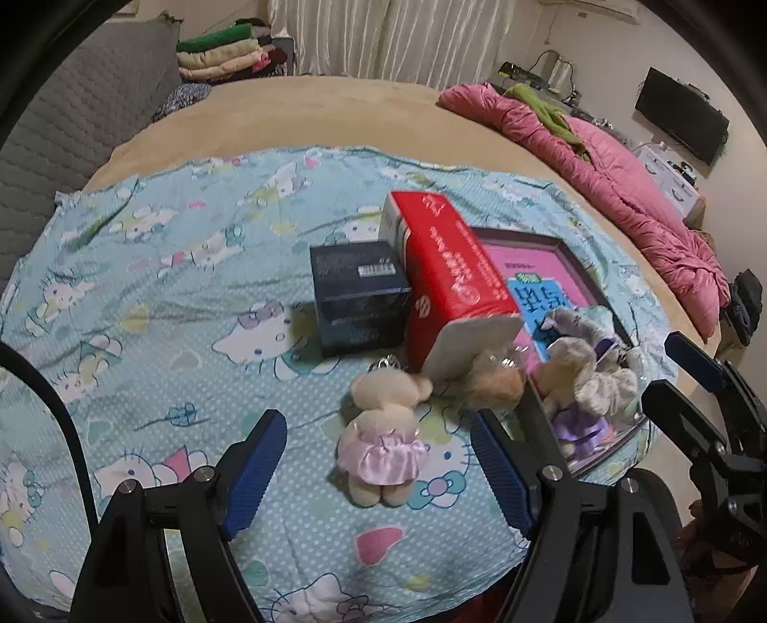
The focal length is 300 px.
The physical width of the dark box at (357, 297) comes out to 7.2 centimetres.
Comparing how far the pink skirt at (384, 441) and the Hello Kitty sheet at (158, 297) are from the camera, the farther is the Hello Kitty sheet.
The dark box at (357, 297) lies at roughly 21.6 centimetres from the camera.
